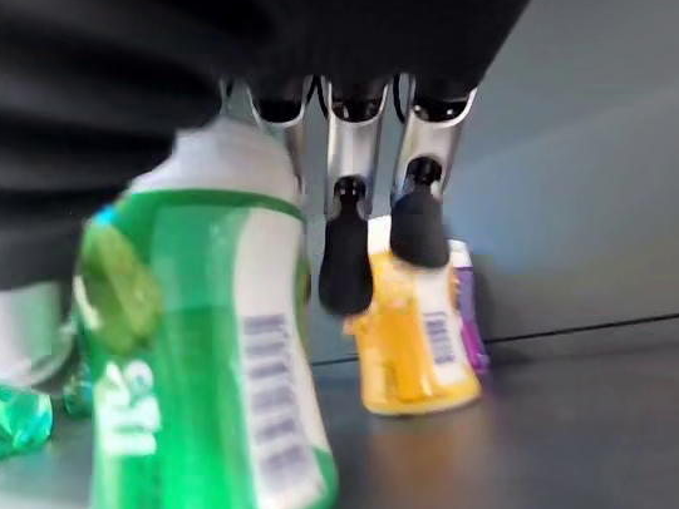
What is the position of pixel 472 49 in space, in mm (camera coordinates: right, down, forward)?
(23, -36, 73)

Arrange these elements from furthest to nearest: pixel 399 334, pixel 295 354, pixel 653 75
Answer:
1. pixel 653 75
2. pixel 399 334
3. pixel 295 354

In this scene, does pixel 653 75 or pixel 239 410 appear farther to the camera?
pixel 653 75

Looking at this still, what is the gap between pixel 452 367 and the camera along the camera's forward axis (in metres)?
0.182

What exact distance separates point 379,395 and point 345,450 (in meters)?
0.047

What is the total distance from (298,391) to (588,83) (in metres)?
0.314

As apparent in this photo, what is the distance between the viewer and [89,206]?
0.192 ft

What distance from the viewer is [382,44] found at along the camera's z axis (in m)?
0.068

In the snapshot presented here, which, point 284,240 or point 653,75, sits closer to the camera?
point 284,240

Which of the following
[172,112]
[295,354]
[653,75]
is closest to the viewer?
[172,112]

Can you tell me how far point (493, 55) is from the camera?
0.079 m

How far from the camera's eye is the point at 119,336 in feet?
0.240

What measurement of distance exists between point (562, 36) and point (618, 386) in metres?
0.253

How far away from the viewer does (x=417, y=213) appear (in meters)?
0.119

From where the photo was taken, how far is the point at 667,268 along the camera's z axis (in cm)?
26.3

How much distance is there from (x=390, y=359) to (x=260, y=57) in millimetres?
150

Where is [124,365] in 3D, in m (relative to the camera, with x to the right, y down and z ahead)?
(-0.041, 0.021, 0.073)

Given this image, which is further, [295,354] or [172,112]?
[295,354]

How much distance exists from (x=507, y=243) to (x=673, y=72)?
142mm

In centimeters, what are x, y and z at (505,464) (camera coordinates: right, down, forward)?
(4.4, 5.6, 10.6)

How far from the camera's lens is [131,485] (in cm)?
7.1

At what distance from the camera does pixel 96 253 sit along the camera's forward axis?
75mm

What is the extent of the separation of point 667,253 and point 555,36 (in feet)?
0.561
